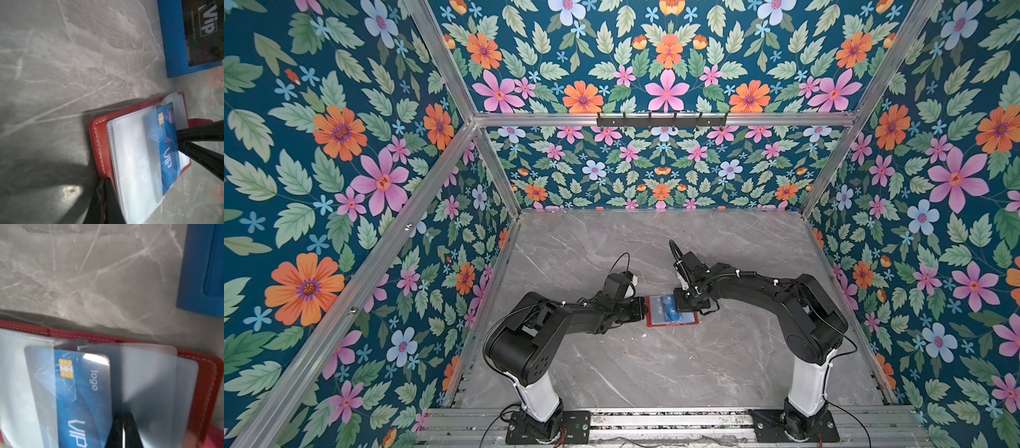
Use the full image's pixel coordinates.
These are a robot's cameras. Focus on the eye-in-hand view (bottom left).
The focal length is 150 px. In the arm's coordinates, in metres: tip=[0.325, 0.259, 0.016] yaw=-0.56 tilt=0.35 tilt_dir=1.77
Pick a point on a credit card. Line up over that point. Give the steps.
Credit card: at (84, 403)
Going straight down, the gripper lands at: (120, 415)
Error right in the image: about -0.021 m
Error up in the image: about 0.013 m
Image right, in the arm's axes = (cos(yaw), sin(yaw)) = (cos(-0.56), sin(-0.56)) = (0.847, -0.531)
Image up, in the arm's axes = (-sin(yaw), cos(yaw)) = (0.531, 0.847)
Move = error right * image right + error up * image up = -0.021 * (0.847, -0.531) + 0.013 * (0.531, 0.847) = (-0.011, 0.022) m
Target = tip + move = (0.325, 0.259) + (-0.011, 0.022) = (0.314, 0.281) m
Length of the move = sqrt((-0.011)^2 + 0.022^2) = 0.025 m
Lined up already (within 0.02 m)? 0.025 >= 0.02, so no
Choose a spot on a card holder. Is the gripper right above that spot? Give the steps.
Card holder: at (209, 391)
Going straight down, the gripper lands at: (120, 415)
Error right in the image: about 0.049 m
Error up in the image: about 0.027 m
Image right, in the arm's axes = (cos(yaw), sin(yaw)) = (cos(-0.56), sin(-0.56)) = (0.847, -0.531)
Image up, in the arm's axes = (-sin(yaw), cos(yaw)) = (0.531, 0.847)
Move = error right * image right + error up * image up = 0.049 * (0.847, -0.531) + 0.027 * (0.531, 0.847) = (0.056, -0.003) m
Target = tip + move = (0.325, 0.259) + (0.056, -0.003) = (0.381, 0.256) m
Length of the move = sqrt(0.056^2 + (-0.003)^2) = 0.056 m
Lined up (within 0.02 m)? 0.056 >= 0.02, so no
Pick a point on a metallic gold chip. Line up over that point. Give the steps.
Metallic gold chip: at (66, 369)
Going straight down, the gripper lands at: (120, 415)
Error right in the image: about -0.032 m
Error up in the image: about 0.033 m
Image right, in the arm's axes = (cos(yaw), sin(yaw)) = (cos(-0.56), sin(-0.56)) = (0.847, -0.531)
Image up, in the arm's axes = (-sin(yaw), cos(yaw)) = (0.531, 0.847)
Move = error right * image right + error up * image up = -0.032 * (0.847, -0.531) + 0.033 * (0.531, 0.847) = (-0.010, 0.045) m
Target = tip + move = (0.325, 0.259) + (-0.010, 0.045) = (0.315, 0.304) m
Length of the move = sqrt((-0.010)^2 + 0.045^2) = 0.046 m
Lined up already (within 0.02 m)? 0.046 >= 0.02, so no
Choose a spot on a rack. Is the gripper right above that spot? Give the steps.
Rack: at (197, 277)
Going straight down, the gripper lands at: (120, 415)
Error right in the image: about 0.034 m
Error up in the image: about 0.079 m
Image right, in the arm's axes = (cos(yaw), sin(yaw)) = (cos(-0.56), sin(-0.56)) = (0.847, -0.531)
Image up, in the arm's axes = (-sin(yaw), cos(yaw)) = (0.531, 0.847)
Move = error right * image right + error up * image up = 0.034 * (0.847, -0.531) + 0.079 * (0.531, 0.847) = (0.071, 0.049) m
Target = tip + move = (0.325, 0.259) + (0.071, 0.049) = (0.396, 0.308) m
Length of the move = sqrt(0.071^2 + 0.049^2) = 0.086 m
Lined up (within 0.02 m)? 0.086 >= 0.02, so no
